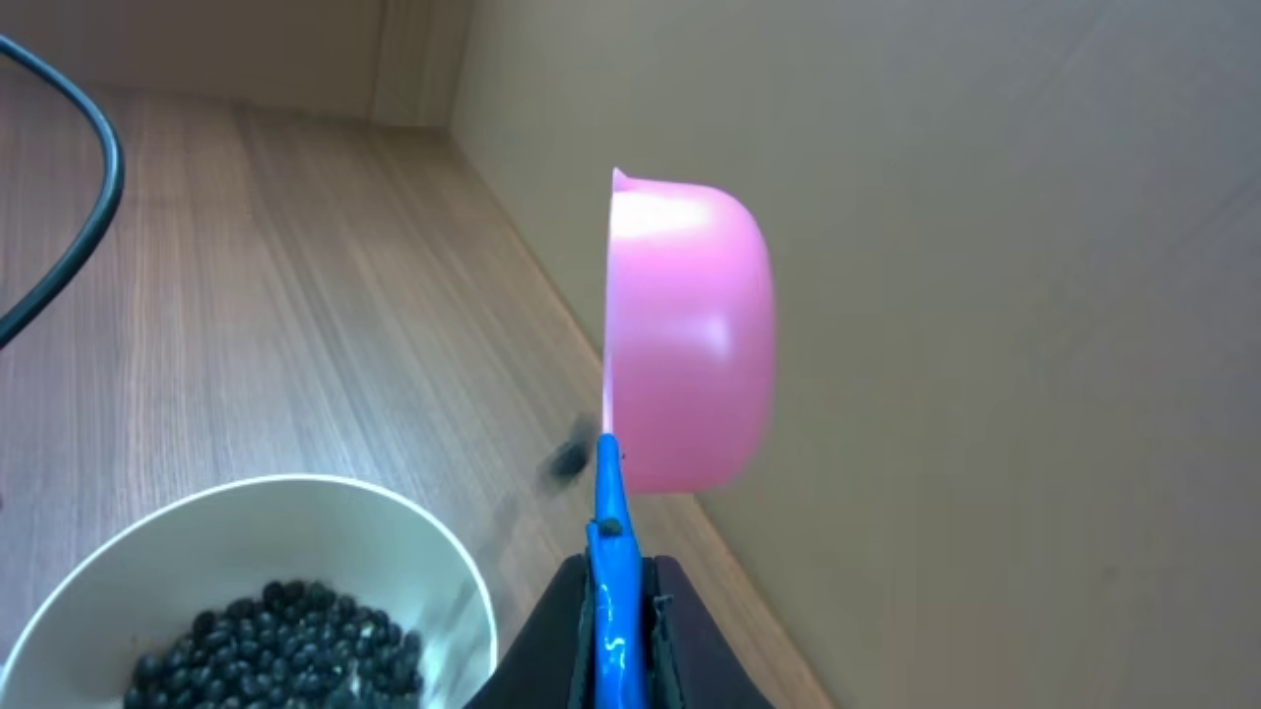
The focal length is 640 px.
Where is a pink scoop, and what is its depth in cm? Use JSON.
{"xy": [690, 308], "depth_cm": 13.6}
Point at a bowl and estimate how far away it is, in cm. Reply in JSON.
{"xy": [312, 528], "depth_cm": 31.4}
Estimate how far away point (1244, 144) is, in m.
0.245
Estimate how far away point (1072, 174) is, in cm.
29.3
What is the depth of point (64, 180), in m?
0.570
